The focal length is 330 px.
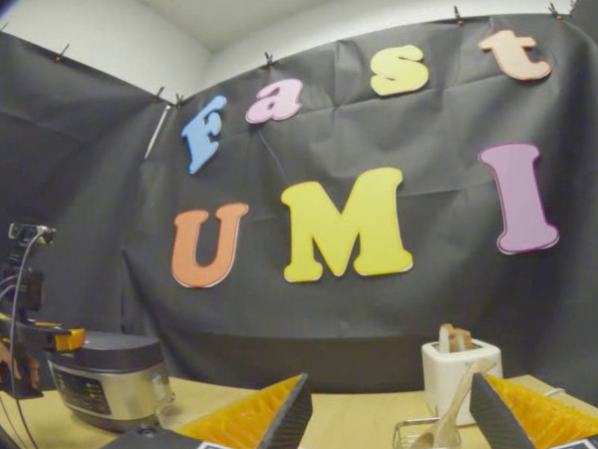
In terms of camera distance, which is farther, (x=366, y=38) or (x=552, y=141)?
(x=366, y=38)

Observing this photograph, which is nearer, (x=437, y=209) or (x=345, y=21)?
(x=437, y=209)

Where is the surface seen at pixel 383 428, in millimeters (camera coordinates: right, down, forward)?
(133, 428, 484)

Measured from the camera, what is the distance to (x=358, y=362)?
726 mm

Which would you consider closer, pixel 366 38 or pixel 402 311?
pixel 402 311

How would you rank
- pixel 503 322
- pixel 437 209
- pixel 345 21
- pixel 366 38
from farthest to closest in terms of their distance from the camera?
pixel 345 21, pixel 366 38, pixel 437 209, pixel 503 322

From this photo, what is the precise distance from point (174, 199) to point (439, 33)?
3.928 ft

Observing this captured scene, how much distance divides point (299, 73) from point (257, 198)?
584 millimetres

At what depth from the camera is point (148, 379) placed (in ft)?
1.637

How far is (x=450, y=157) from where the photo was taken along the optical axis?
767mm

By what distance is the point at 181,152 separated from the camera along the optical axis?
1.308 meters

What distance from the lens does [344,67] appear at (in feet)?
3.415

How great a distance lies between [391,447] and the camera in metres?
0.401

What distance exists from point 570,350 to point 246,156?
3.817ft

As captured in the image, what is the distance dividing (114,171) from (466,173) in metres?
1.294

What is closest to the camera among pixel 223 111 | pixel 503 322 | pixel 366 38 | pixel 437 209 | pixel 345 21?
pixel 503 322

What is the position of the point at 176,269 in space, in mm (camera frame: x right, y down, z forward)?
(-446, 166, 1109)

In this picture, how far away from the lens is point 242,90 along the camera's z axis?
1.267m

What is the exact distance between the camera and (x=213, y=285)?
39.41 inches

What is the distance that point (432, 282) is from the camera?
69.7cm

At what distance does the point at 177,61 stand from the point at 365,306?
7.444ft

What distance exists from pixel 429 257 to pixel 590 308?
42.1cm

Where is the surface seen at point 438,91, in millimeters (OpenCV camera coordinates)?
(383, -468, 847)
